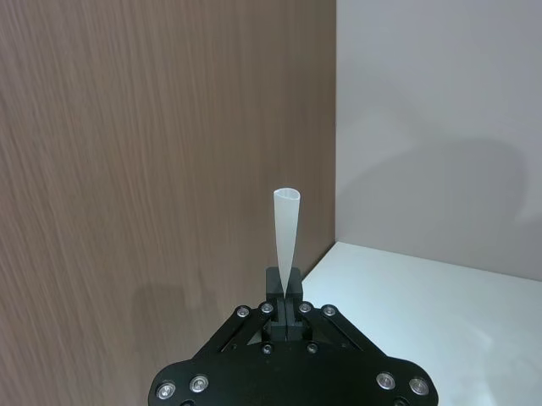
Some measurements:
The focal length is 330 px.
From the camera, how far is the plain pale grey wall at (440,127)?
About 59.8 centimetres.
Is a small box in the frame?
No.
